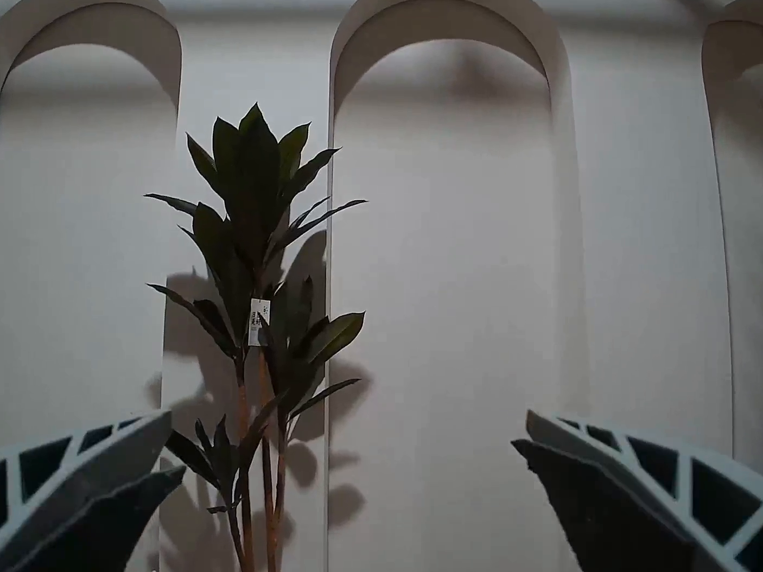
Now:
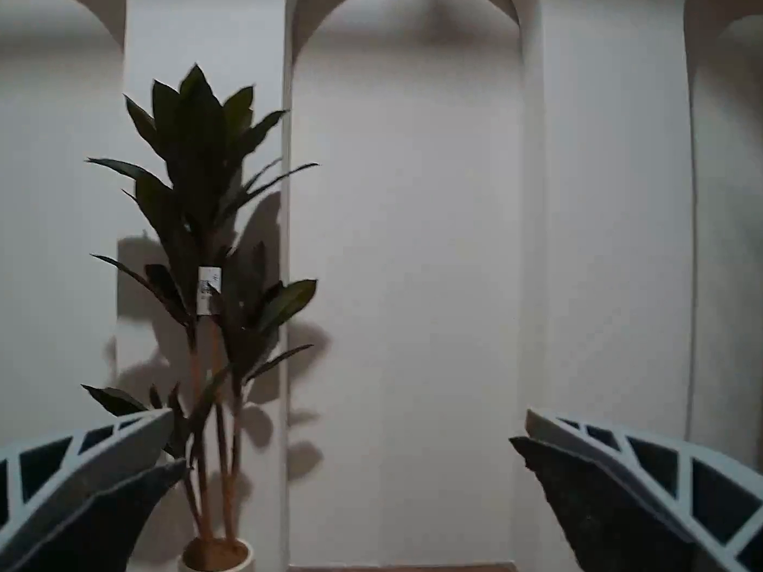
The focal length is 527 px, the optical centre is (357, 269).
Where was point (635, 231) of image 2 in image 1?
[670, 266]
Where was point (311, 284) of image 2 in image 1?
[358, 317]
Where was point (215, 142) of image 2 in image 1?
[269, 178]
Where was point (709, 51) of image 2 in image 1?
[726, 97]
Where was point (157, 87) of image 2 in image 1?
[219, 124]
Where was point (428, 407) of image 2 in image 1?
[471, 449]
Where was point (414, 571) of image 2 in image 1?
out of view
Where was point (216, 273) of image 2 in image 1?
[266, 306]
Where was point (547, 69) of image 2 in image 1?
[576, 115]
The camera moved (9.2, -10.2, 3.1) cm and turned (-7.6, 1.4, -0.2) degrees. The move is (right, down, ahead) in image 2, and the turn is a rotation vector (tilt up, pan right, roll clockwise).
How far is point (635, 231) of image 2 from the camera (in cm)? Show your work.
In image 1: (670, 266)
Lens distortion: too large to triangulate
Estimated depth ~ 159.3 cm
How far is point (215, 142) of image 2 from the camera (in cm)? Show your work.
In image 1: (269, 178)
Lens distortion: small
Corrected for the turn = (269, 178) rotated by (7.6, -1.4, 0.2) degrees = (253, 103)
Disparity in y = 103 - 142 = -39 px
Pixels from centre = 103 - 269 = -166 px
Depth = (focal length * move down - pixels from centre * move ahead) / disparity = (527 * (-10.2) - (-166) * 3.1) / (-39) = (-5375.4 - (-514.6)) / (-39) = -4860.8 / (-39) = 124.6 cm
